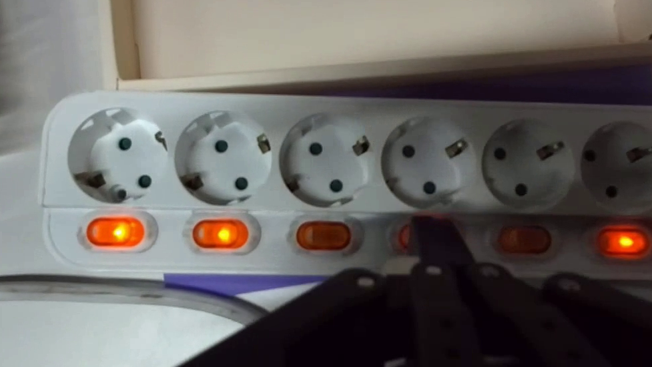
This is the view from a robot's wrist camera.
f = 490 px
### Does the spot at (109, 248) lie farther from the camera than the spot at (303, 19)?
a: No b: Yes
a

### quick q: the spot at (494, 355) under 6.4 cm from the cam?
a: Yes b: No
b

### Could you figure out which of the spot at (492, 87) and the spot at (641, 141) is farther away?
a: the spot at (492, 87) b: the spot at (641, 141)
a

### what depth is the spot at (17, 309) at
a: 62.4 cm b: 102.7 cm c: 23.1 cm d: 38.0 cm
c

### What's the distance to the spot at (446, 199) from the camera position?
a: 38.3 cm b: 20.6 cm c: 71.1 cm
b

